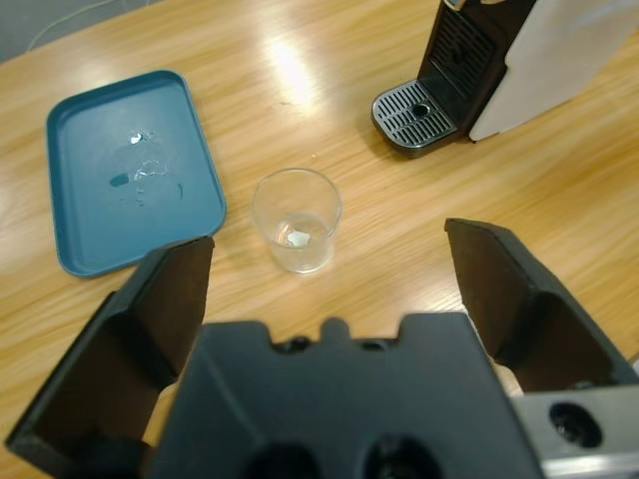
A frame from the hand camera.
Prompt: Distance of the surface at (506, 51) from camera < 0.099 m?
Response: no

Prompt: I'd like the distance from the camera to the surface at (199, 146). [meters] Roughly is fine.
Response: 0.34

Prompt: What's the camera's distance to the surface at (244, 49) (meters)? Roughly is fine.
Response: 0.39

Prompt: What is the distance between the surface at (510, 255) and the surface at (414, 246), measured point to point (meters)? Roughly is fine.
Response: 0.23

